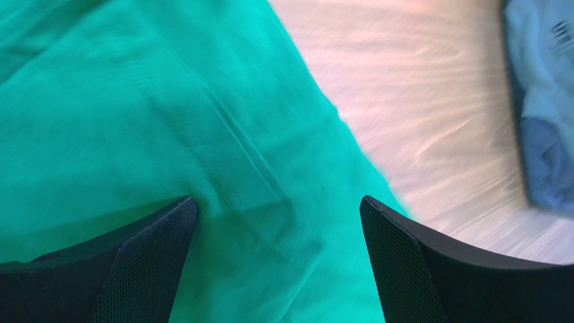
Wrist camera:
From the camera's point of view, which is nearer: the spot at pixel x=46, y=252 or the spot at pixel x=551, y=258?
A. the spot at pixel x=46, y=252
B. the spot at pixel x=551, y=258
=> A. the spot at pixel x=46, y=252
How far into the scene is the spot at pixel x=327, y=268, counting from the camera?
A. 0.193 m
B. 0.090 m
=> A. 0.193 m
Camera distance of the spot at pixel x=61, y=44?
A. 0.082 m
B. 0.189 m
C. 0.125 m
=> C. 0.125 m
